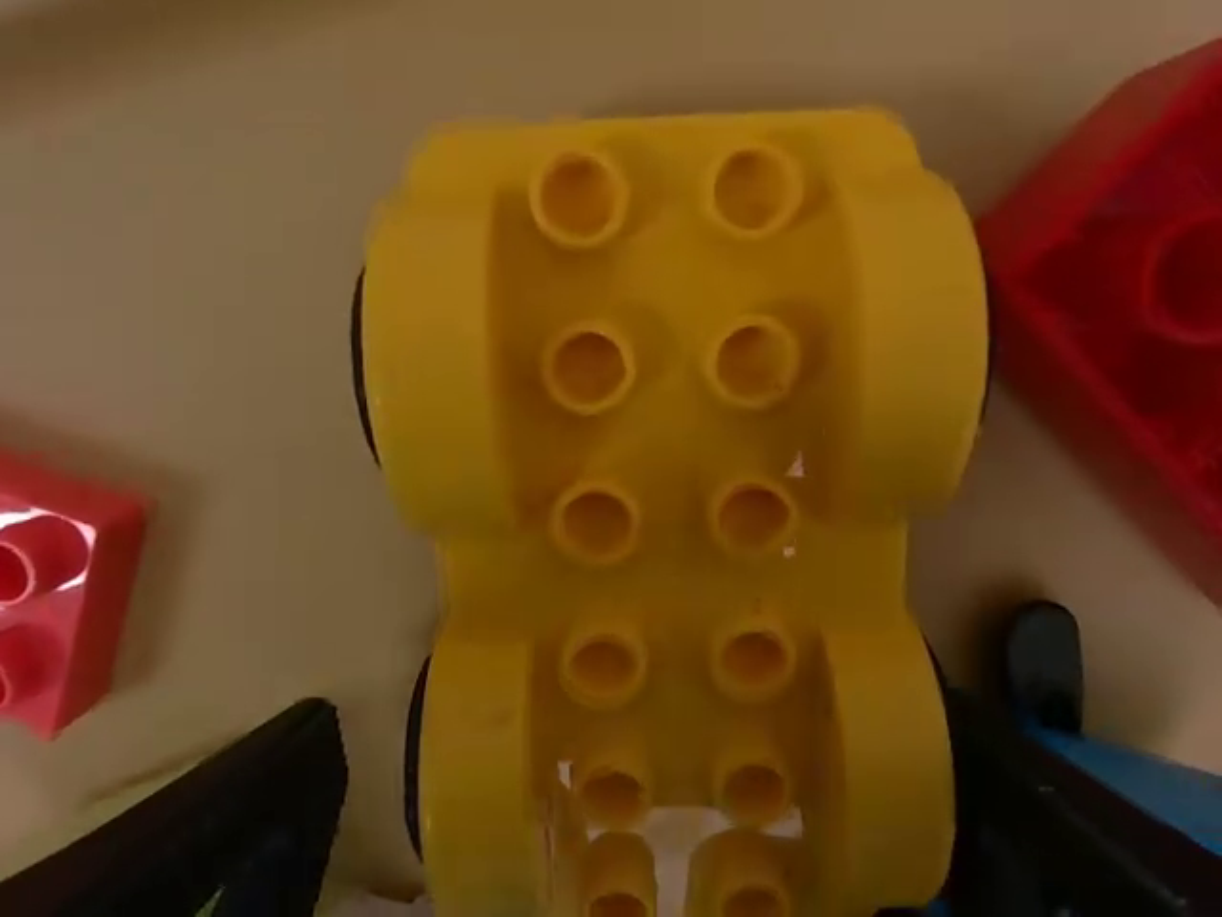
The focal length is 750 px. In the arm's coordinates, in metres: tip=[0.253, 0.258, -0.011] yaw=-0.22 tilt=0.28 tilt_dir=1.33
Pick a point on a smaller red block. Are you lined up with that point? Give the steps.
Smaller red block: at (60, 593)
Spot straight below the gripper: (631, 736)
Error right in the image: about -0.075 m
Error up in the image: about 0.018 m
Image right, in the arm's axes = (cos(yaw), sin(yaw)) = (cos(-0.22), sin(-0.22)) = (0.976, -0.218)
Image up, in the arm's axes = (-sin(yaw), cos(yaw)) = (0.218, 0.976)
Move = error right * image right + error up * image up = -0.075 * (0.976, -0.218) + 0.018 * (0.218, 0.976) = (-0.069, 0.034) m
Target = tip + move = (0.253, 0.258) + (-0.069, 0.034) = (0.184, 0.292) m
Distance to move = sqrt((-0.069)^2 + 0.034^2) = 0.077 m
Lined up (within 0.02 m)? 0.077 >= 0.02, so no
